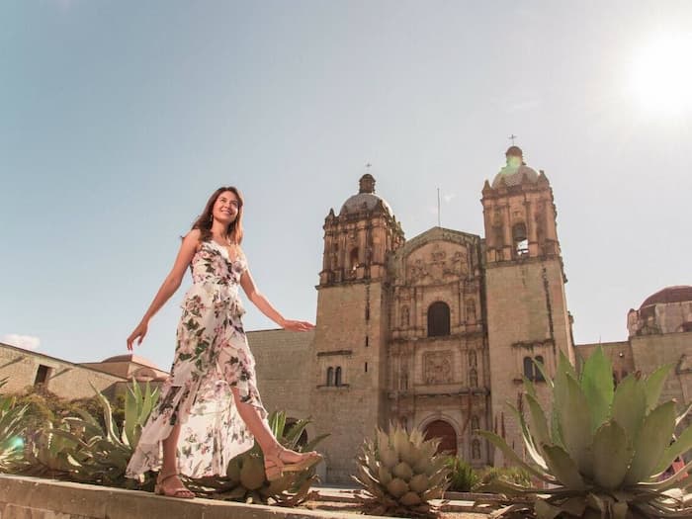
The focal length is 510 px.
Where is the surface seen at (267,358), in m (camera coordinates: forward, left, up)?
(24.14, 3.74, -4.71)

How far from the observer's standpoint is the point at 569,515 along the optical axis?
2572 mm

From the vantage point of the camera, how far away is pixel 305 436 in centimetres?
2267

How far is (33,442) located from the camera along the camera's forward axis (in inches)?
223

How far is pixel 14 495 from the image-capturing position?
125 inches

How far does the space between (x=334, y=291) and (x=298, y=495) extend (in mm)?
19098

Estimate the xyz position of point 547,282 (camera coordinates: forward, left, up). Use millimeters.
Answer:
(19078, -7573, -856)

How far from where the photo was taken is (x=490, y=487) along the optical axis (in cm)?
291

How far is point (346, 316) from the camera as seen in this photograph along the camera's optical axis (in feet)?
72.3

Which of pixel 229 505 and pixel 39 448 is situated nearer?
pixel 229 505

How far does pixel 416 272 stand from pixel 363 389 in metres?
5.64

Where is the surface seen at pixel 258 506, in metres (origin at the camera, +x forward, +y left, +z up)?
(2.35, 0.41, -1.15)

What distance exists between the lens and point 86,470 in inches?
166

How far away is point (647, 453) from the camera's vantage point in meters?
2.61

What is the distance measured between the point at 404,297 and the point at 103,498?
1994cm

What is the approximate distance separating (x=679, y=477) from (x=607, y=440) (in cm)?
56

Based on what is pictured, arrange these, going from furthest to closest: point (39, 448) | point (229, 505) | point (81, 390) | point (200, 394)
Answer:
point (81, 390) → point (39, 448) → point (200, 394) → point (229, 505)

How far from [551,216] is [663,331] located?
8846 millimetres

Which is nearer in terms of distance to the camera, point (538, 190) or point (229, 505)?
point (229, 505)

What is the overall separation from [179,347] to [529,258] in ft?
61.4

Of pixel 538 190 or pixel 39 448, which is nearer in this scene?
pixel 39 448

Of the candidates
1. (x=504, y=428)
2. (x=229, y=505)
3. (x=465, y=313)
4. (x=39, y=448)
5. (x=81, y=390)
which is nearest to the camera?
(x=229, y=505)

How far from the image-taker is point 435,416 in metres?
19.8
